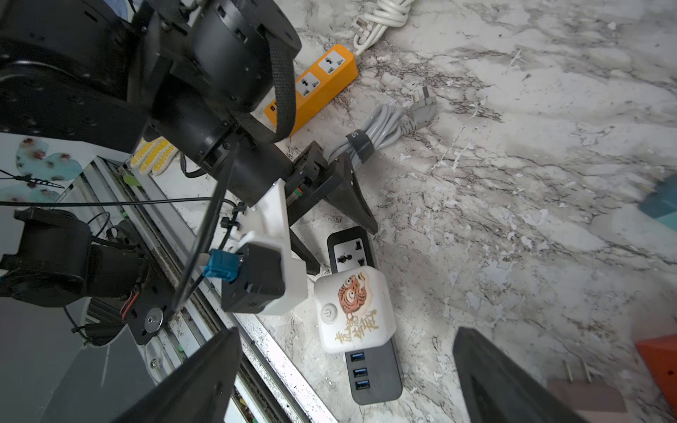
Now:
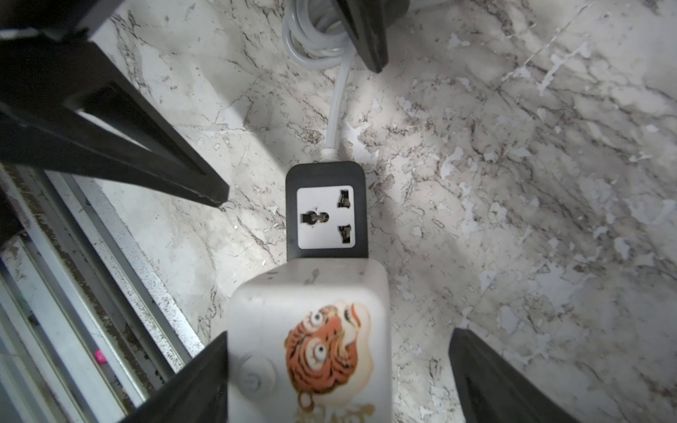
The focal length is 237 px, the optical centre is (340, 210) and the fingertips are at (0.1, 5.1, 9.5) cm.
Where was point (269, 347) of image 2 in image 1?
[331, 299]
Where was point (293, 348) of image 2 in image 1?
[341, 295]
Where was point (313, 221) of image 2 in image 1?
[344, 260]
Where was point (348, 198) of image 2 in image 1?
[360, 245]
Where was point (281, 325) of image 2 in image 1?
[335, 287]
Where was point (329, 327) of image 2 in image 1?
[353, 284]
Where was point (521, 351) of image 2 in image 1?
[487, 319]
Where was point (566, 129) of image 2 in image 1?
[473, 185]
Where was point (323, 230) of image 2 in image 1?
[350, 263]
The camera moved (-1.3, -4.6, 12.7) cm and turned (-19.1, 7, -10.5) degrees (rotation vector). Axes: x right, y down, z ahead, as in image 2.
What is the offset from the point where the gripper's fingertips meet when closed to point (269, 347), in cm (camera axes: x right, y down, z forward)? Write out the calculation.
Same point in image 1: (331, 299)
Lens distortion: small
Corrected for the turn = (331, 299) rotated by (19.1, -7, 10.5) degrees = (295, 212)
Parallax in y = 212 - 347 = -135 px
Pixels from centre = 212 - 210 = 2 px
Depth = (focal length × move down - pixels from centre × move ahead) / parallax = (237 × (-4.6) - 2 × 12.7) / (-135) = (-1090.2 - 25.4) / (-135) = -1115.6 / (-135) = 8.3 cm
Right of the camera ≈ -2.5 cm
Down from the camera ≈ 4.5 cm
Offset = (right, down, depth) - fingertips = (-2.5, 4.5, 8.3) - (0.1, 5.1, 9.5) = (-2.6, -0.6, -1.2) cm
Between the fingers? maybe
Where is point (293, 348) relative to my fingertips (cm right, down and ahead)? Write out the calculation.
Same point in image 1: (341, 295)
Lens distortion: small
Corrected for the turn = (341, 295) rotated by (19.1, -7, 10.5) degrees = (305, 210)
Parallax in y = 210 - 348 = -138 px
Pixels from centre = 210 - 210 = 0 px
Depth = (focal length × move down - pixels from centre × move ahead) / parallax = (237 × (-4.6) - 0 × 12.7) / (-138) = (-1090.2 - 0) / (-138) = -1090.2 / (-138) = 7.9 cm
Right of the camera ≈ -1.6 cm
Down from the camera ≈ 4.3 cm
Offset = (right, down, depth) - fingertips = (-1.6, 4.3, 7.9) - (0.1, 5.1, 9.5) = (-1.7, -0.8, -1.6) cm
Between the fingers? maybe
